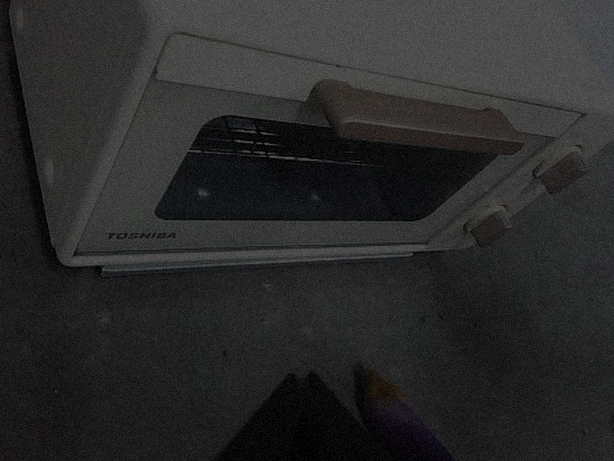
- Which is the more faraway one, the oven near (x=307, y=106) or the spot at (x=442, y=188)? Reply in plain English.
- The spot at (x=442, y=188), it's more distant.
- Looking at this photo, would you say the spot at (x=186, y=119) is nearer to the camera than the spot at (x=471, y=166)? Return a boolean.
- True
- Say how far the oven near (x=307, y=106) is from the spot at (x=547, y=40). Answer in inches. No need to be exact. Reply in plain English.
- 9 inches or so.
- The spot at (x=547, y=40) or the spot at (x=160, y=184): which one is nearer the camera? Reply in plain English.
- The spot at (x=160, y=184) is closer to the camera.
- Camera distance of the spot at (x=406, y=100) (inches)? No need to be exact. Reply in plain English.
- Its depth is about 12 inches.
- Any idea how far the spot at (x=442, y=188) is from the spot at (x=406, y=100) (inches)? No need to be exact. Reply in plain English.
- Best guess: 6 inches.
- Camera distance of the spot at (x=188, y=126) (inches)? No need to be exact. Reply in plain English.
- Estimated at 11 inches.
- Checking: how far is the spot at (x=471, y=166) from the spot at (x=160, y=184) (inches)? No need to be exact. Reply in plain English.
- Looks like 9 inches.
